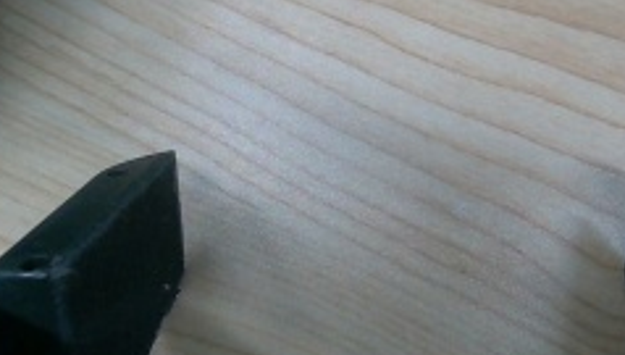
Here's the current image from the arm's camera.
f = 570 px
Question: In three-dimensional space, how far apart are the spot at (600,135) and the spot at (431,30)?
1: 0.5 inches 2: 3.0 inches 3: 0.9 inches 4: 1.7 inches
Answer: 4: 1.7 inches

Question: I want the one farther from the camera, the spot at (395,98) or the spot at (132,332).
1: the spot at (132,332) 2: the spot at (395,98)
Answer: 2: the spot at (395,98)

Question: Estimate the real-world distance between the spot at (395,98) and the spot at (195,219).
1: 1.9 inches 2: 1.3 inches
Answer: 1: 1.9 inches

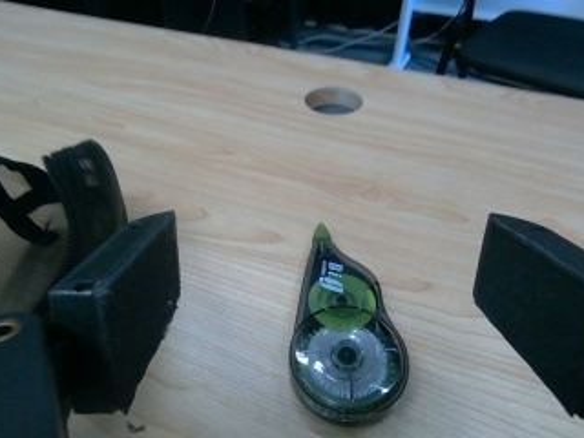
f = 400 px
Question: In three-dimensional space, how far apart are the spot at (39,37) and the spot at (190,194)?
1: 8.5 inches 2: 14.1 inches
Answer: 2: 14.1 inches

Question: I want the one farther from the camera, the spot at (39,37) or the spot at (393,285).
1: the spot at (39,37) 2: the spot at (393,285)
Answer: 1: the spot at (39,37)

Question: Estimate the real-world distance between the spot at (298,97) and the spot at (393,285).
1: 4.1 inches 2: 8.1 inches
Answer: 2: 8.1 inches

